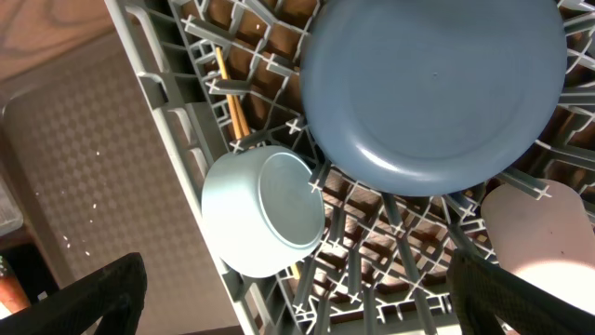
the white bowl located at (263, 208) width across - 104mm.
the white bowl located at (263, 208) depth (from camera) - 225mm.
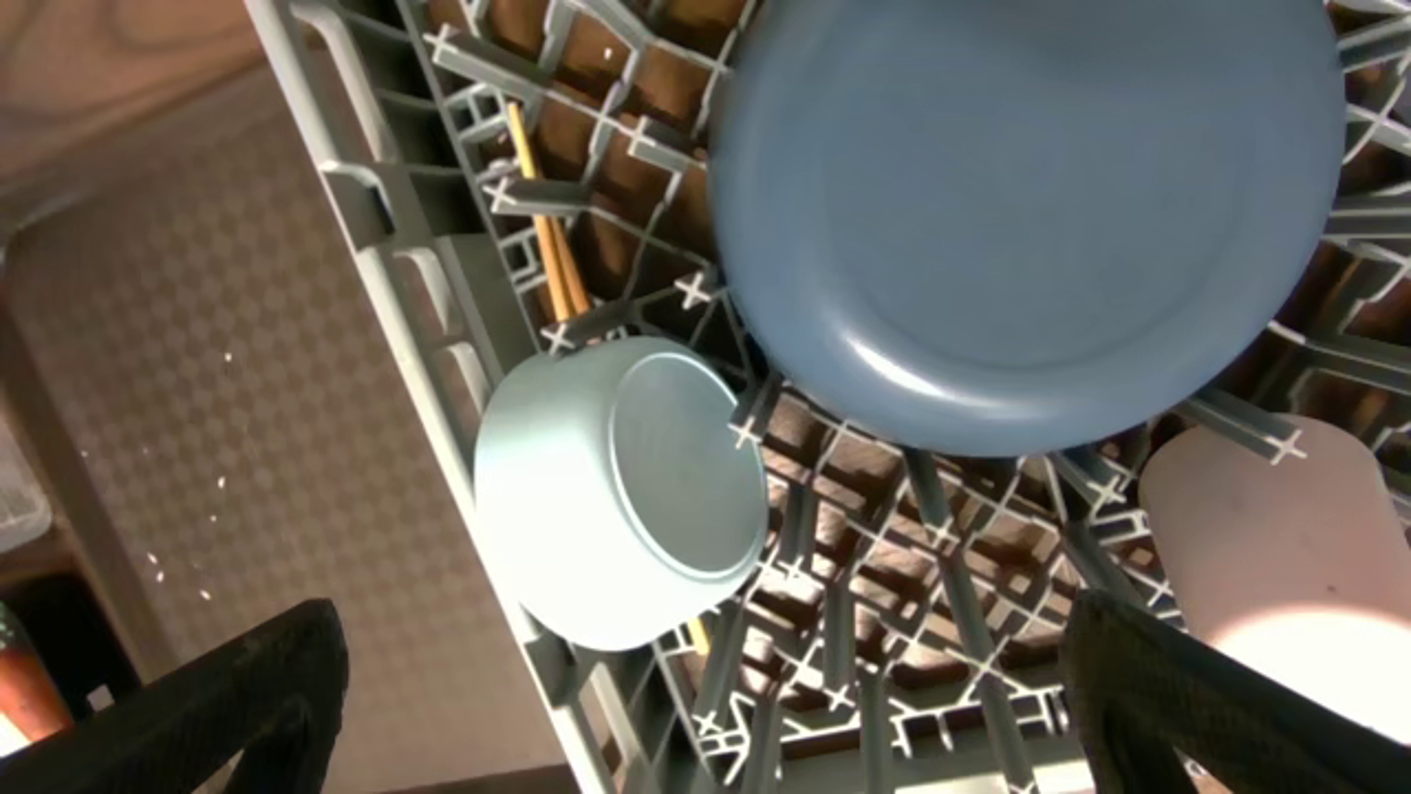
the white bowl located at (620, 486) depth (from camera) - 222mm.
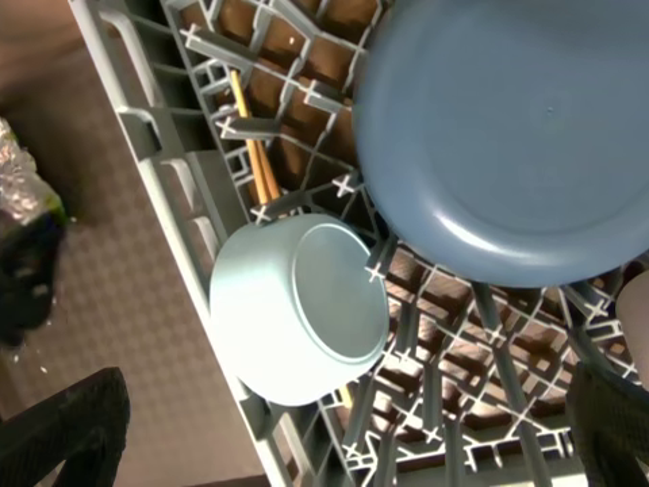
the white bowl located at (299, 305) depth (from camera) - 222mm.
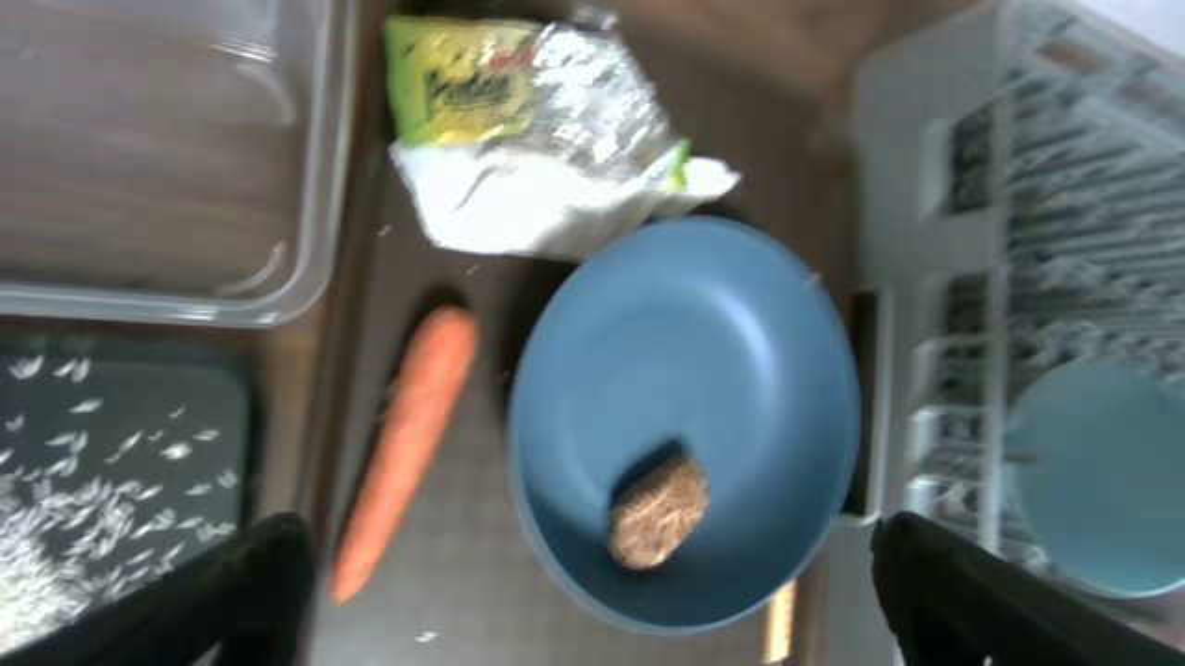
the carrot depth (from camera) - 262mm.
